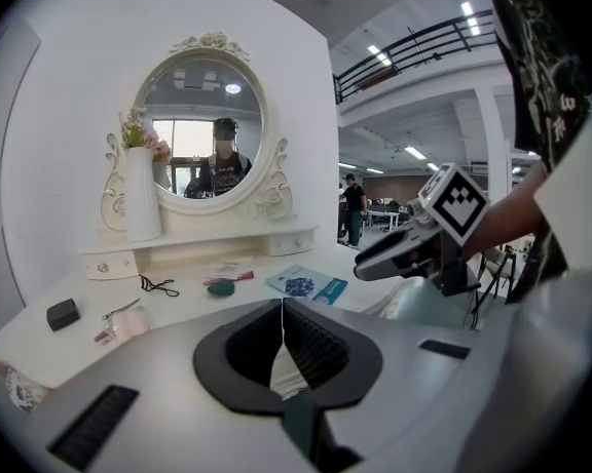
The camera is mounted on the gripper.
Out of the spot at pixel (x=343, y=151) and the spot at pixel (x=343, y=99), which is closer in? the spot at pixel (x=343, y=99)
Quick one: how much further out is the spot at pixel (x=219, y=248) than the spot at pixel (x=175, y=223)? approximately 87 mm
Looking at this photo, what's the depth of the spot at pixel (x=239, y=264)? approximately 418 mm
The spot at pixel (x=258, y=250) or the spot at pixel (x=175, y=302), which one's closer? the spot at pixel (x=175, y=302)
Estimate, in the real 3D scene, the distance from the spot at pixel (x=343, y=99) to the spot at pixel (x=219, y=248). approximately 3965 mm
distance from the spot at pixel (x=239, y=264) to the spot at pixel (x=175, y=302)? approximately 204 mm
